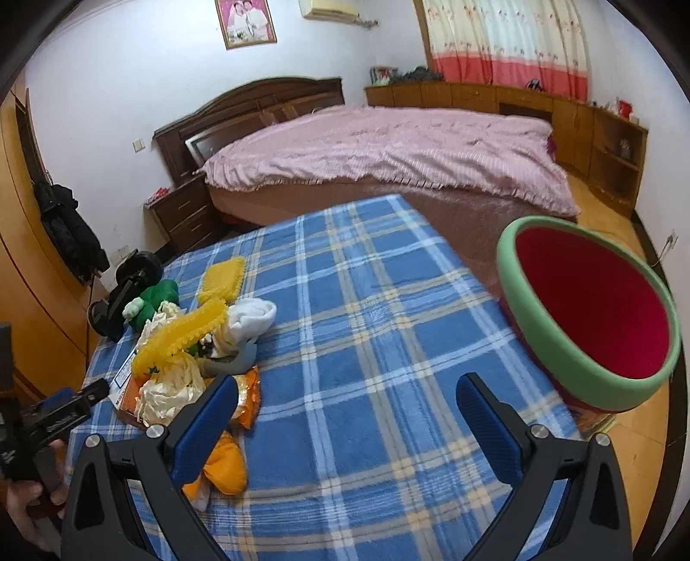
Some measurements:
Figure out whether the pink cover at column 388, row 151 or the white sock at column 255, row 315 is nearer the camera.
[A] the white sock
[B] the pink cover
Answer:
A
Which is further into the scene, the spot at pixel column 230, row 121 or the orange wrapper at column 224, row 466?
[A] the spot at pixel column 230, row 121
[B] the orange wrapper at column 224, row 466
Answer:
A
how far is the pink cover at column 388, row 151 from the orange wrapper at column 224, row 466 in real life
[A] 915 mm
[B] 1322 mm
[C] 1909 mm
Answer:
A
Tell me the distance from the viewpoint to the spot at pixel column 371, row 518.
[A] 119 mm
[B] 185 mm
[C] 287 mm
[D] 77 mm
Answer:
A
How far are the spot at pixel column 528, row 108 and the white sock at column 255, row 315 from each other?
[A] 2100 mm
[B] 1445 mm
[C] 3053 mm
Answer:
C
